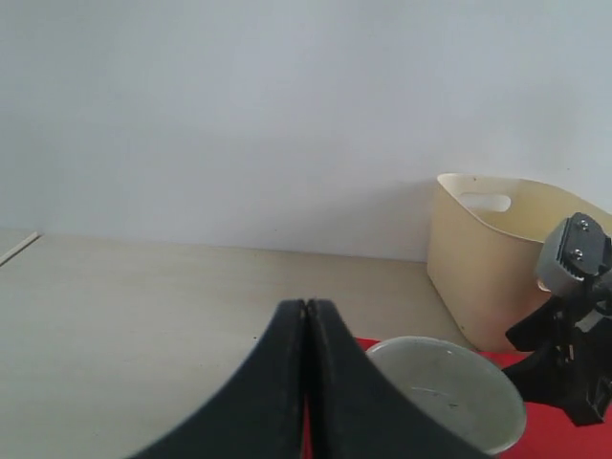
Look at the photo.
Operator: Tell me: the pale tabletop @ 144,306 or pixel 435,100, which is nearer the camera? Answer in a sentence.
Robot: The pale tabletop @ 144,306 is in front.
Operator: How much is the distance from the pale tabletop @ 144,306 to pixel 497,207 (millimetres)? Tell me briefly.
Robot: About 505 millimetres apart.
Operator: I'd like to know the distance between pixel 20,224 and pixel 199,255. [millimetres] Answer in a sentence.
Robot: It comes to 273 millimetres.
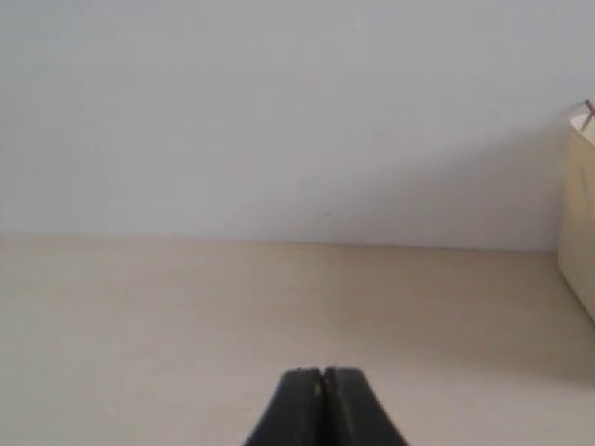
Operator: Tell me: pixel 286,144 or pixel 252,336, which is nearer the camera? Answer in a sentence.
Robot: Pixel 252,336 is in front.
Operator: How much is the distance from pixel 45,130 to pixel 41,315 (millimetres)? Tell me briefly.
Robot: About 194 millimetres apart.
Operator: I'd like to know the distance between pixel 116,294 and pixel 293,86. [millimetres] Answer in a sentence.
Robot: It comes to 241 millimetres.
